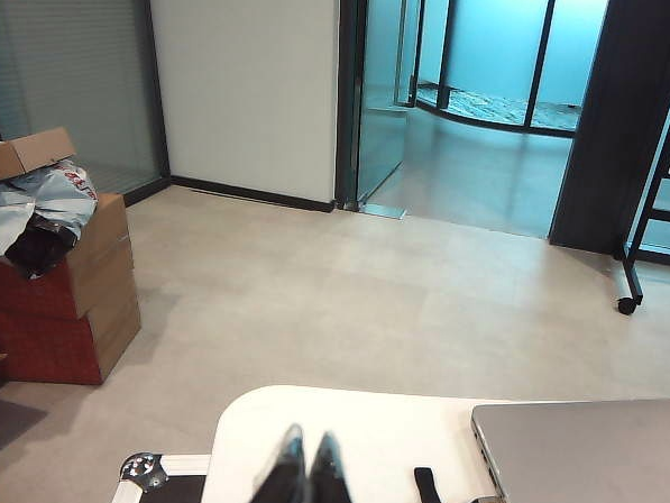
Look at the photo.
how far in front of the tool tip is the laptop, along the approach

roughly 19.5 centimeters

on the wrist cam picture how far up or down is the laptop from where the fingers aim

23.8 centimeters down

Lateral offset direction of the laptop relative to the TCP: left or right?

right

